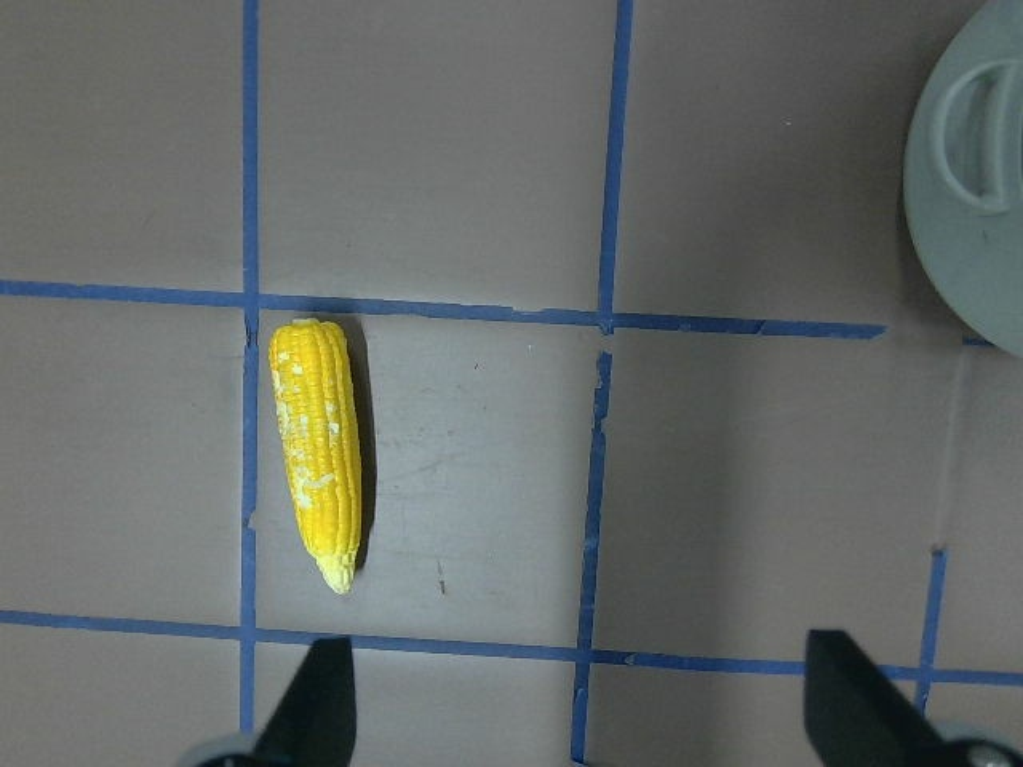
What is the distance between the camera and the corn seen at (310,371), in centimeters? 46.2
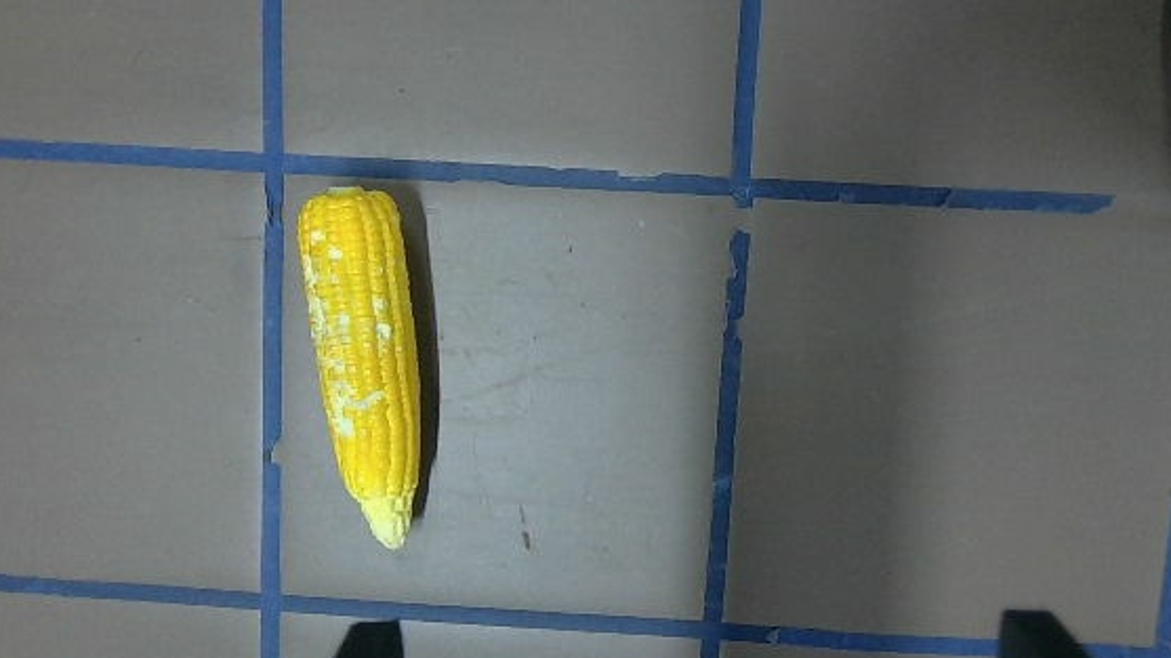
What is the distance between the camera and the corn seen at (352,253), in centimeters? 46.0
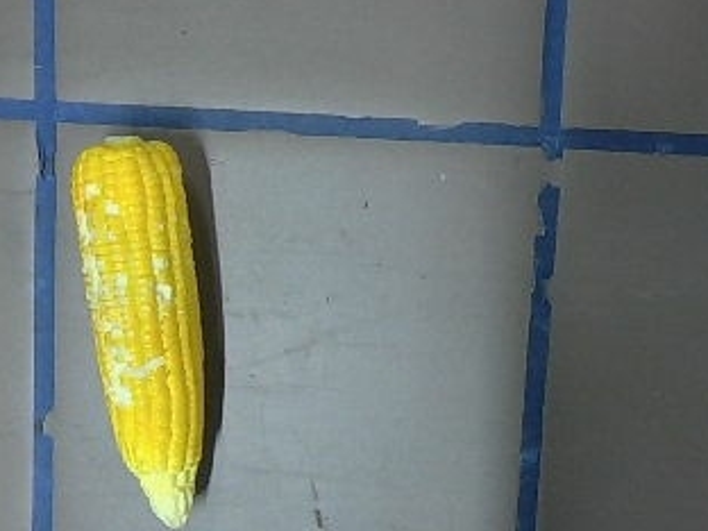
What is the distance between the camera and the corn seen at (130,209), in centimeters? 46.0
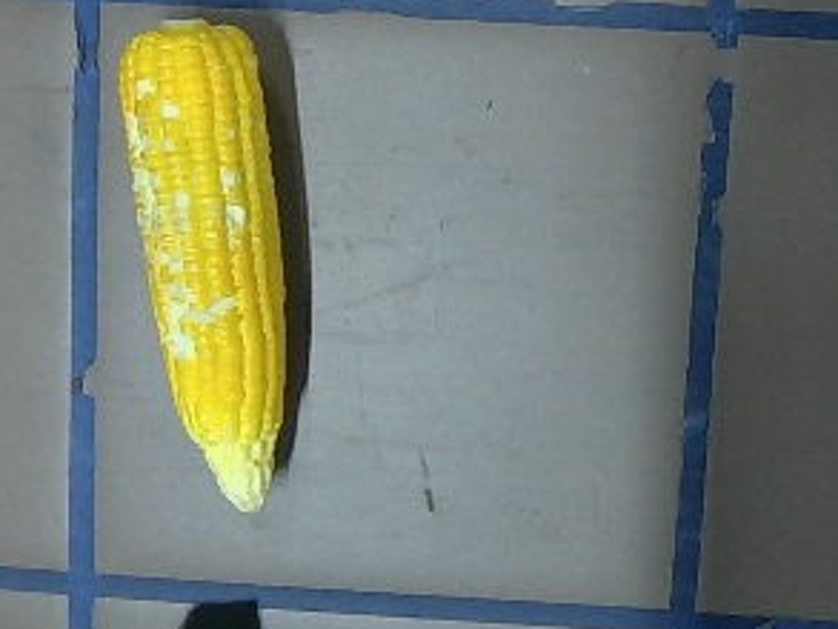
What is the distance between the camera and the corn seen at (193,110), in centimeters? 46.1
